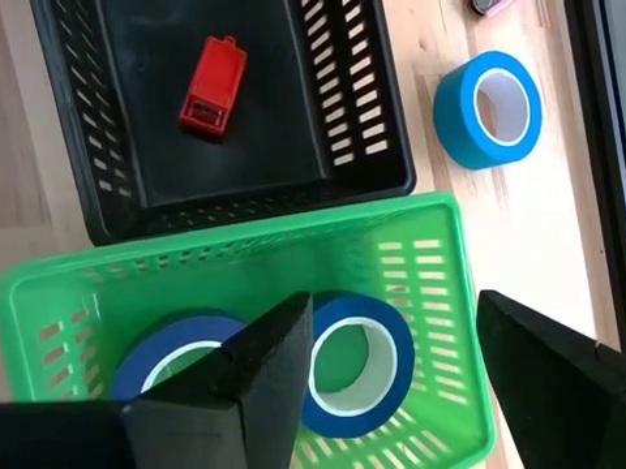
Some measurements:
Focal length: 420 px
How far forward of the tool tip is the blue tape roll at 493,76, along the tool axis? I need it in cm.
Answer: Approximately 15.7 cm.
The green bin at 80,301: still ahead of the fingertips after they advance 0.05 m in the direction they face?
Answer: No.
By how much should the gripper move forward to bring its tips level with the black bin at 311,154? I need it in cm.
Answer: 10.6 cm or so.
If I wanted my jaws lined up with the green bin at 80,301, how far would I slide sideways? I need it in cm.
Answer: Roughly 11.0 cm to the left for the green bin at 80,301.
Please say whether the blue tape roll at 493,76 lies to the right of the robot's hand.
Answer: Yes.
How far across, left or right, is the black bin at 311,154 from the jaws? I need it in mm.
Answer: Roughly 34 mm to the left.
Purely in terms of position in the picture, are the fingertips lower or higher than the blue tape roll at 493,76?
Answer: The fingertips are lower in the picture.
